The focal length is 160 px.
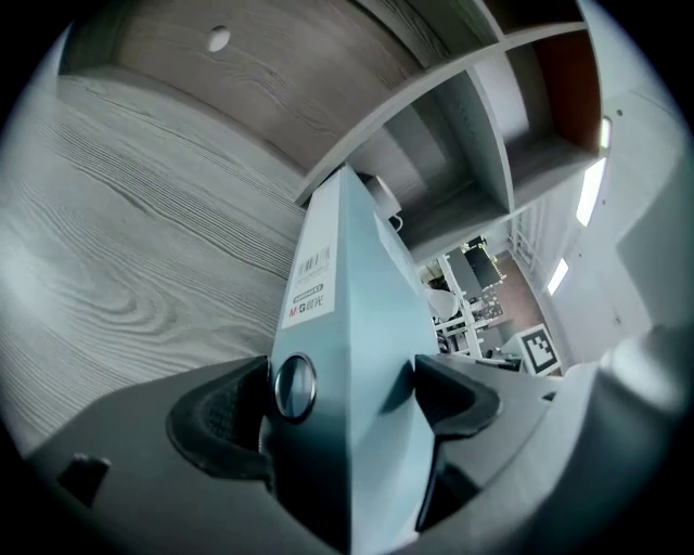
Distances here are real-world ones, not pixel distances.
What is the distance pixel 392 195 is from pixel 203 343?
13.46 inches

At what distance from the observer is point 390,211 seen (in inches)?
11.45

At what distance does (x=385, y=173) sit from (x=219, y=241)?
0.31 meters

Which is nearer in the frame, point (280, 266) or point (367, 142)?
point (280, 266)

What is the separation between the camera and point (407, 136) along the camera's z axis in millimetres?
227

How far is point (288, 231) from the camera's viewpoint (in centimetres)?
18.1

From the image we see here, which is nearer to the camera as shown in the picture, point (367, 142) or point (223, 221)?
point (223, 221)

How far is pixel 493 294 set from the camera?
164.4 cm

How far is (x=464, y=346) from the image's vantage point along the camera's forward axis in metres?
1.86

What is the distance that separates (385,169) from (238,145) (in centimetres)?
26.7

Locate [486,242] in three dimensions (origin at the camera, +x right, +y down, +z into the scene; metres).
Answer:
(3.626, -0.964, 3.399)

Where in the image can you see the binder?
(358, 325)

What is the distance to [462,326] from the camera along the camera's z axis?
76.45 inches

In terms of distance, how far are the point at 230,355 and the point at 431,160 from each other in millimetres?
416

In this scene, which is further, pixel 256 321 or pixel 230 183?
pixel 230 183

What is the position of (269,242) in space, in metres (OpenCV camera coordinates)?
(-0.078, -0.038, 0.156)

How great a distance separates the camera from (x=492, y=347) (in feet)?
4.51

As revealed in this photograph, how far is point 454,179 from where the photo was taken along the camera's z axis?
0.924 ft
